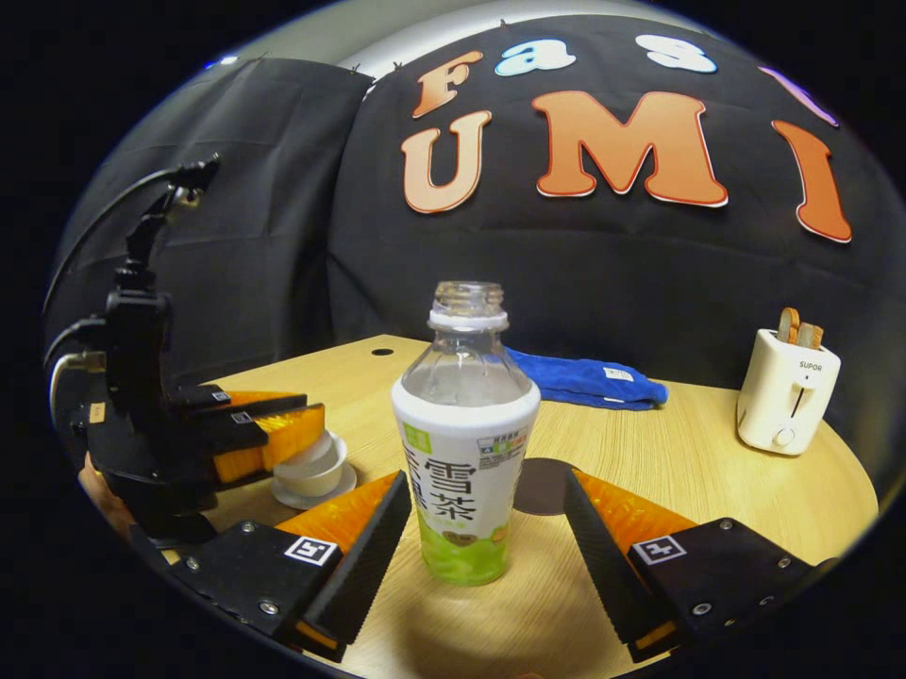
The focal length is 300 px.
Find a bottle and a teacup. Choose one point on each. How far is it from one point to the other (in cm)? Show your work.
Bottle: pixel (464, 443), depth ≈ 9.4 cm
Teacup: pixel (312, 469), depth ≈ 18.5 cm
Gap across the image ≈ 14.3 cm
Depth gap = 18.5 − 9.4 = 9.1 cm
Total distance = √(gap across the image² + depth gap²) = √(14.3² + 9.1²) = 16.9 cm
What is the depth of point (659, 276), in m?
0.432
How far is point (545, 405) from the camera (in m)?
0.434
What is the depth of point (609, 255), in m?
0.466
